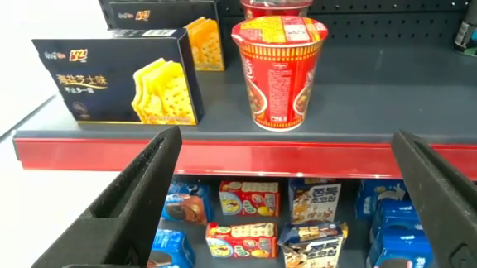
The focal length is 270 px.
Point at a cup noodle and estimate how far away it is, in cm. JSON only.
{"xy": [278, 40], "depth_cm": 22.7}
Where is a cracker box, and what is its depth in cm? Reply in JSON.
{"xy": [243, 240], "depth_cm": 53.5}
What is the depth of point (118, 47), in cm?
24.2
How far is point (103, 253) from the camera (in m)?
0.067
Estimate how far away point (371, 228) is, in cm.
58.0
